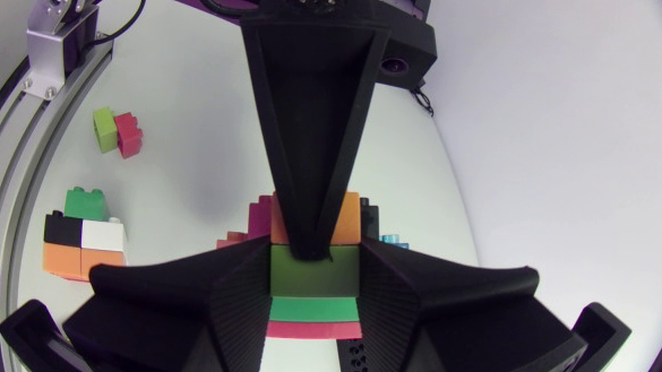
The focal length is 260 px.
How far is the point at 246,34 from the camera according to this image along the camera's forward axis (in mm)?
72

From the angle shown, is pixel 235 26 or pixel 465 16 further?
pixel 465 16

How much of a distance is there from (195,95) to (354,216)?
11.13 inches

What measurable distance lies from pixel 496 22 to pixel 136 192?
113.6cm

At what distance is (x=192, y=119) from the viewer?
26.4cm

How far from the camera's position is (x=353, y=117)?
0.081 metres

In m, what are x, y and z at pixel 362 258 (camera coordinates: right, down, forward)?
(0.011, 0.025, 0.087)

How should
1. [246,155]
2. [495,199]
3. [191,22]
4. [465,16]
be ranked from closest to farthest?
1. [246,155]
2. [191,22]
3. [495,199]
4. [465,16]

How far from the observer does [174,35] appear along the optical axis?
289mm

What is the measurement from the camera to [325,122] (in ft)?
0.279

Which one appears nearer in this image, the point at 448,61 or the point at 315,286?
the point at 315,286

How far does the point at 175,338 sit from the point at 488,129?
869 millimetres

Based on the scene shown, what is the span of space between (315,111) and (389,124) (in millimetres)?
541

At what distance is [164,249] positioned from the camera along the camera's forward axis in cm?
19.1

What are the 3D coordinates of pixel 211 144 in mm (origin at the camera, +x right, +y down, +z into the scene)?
(-136, -47, 268)

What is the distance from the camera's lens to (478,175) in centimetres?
70.0

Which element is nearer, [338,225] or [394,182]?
[338,225]

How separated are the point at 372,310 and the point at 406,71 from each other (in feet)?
0.443

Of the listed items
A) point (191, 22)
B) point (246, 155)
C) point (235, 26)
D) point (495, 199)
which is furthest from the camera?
point (495, 199)

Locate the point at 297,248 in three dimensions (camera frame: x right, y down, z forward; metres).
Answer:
(-0.011, 0.021, 0.085)

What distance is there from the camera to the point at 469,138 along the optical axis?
0.748 m

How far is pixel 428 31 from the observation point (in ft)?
0.417

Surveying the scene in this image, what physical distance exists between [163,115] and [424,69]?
266 millimetres
